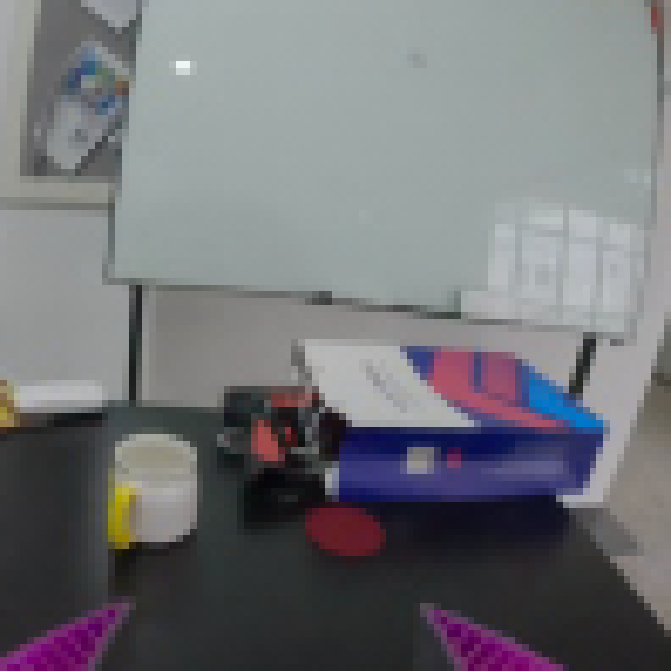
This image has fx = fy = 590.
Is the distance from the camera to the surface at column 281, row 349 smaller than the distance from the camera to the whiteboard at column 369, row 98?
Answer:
no
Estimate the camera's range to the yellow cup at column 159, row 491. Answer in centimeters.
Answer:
52.6 centimeters
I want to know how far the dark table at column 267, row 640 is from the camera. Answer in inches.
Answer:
18.0 inches
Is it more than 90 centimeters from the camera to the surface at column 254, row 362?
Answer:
yes
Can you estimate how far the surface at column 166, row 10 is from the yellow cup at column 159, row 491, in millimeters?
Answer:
896 millimeters
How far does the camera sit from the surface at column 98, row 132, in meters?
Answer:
1.340 meters
